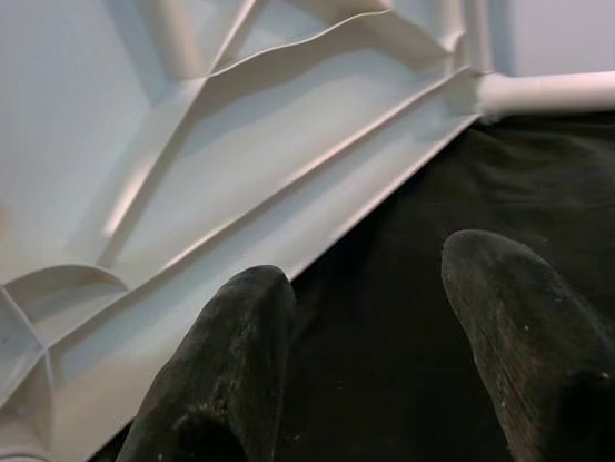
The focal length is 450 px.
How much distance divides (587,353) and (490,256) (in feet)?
0.077

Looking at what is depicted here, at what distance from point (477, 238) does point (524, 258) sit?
0.014 metres

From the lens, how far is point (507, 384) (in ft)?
0.230

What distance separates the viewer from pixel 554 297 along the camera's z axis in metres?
0.065

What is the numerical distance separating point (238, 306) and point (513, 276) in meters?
0.044

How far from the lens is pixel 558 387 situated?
58 mm

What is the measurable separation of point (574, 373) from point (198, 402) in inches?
1.91

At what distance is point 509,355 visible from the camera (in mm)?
69

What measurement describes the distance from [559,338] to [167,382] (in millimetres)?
54

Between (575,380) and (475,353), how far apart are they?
28 millimetres

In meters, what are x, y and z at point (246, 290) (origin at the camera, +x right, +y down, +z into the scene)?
(-0.011, 0.010, 0.081)

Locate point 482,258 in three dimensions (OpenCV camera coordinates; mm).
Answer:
(31, 5, 79)

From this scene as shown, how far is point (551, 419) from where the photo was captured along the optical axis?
60 mm

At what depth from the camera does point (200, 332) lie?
71mm

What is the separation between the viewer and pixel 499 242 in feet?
0.278

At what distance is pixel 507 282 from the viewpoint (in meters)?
0.071

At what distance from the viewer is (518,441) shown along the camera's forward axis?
0.220 feet

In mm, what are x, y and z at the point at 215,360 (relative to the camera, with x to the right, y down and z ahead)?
(-13, 18, 65)
